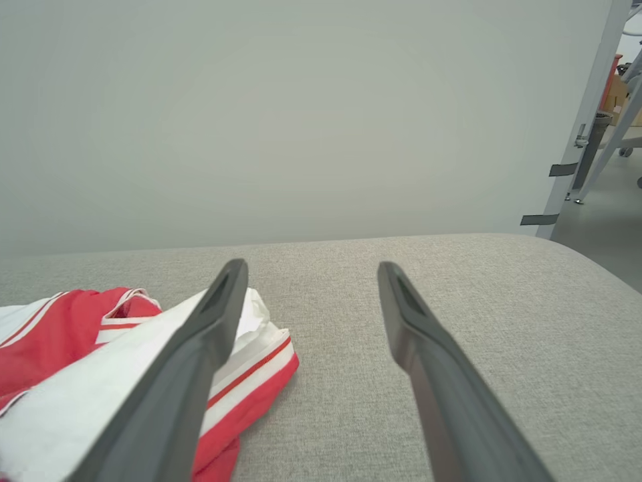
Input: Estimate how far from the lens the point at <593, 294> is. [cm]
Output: 31.4 cm
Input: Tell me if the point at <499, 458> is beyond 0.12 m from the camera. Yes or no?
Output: no
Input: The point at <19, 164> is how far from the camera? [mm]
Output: 531 mm
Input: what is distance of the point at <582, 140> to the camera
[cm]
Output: 52.9 cm
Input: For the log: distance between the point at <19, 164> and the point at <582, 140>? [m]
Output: 0.948 m
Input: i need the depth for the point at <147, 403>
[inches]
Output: 2.3 in
